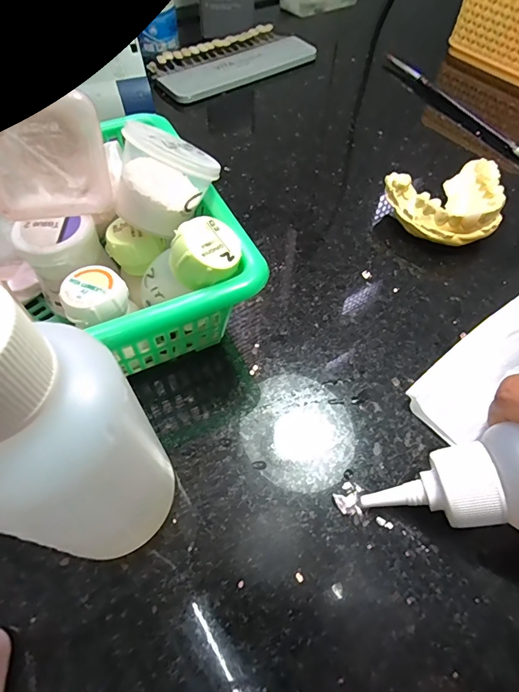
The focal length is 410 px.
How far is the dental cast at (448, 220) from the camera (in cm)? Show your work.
Opposite edges: (386, 198), (506, 198)
Physical size ≈ 7.1 cm
Apparent size = 506 - 386 = 120 px
Depth = focal length × physical size / apparent size = 410 × 7.1 / 120 = 24.3 cm
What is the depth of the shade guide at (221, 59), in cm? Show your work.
Opposite edges: (156, 86), (300, 37)
Physical size ≈ 13.4 cm
Apparent size = √((300 - 156)² + (86 - 37)²) = 152 px
Depth = focal length × physical size / apparent size = 410 × 13.4 / 152 = 36.1 cm
